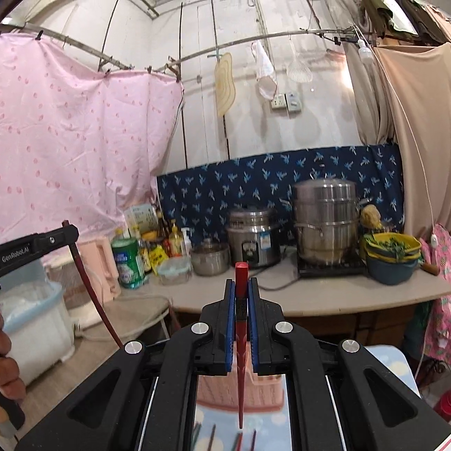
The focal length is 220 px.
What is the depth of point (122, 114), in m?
0.89
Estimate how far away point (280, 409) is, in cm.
30.7
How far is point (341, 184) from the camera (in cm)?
70.3
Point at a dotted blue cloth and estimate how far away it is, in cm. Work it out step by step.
Pixel: (199, 196)
Endpoints: (277, 153), (287, 243)
Size in the image = √((287 − 277)² + (243 − 153)²) = 91 px
Real size ≈ 50.5 cm
Distance from the camera = focal length × real size / size in the image = 220 × 50.5 / 91 = 122.1 cm
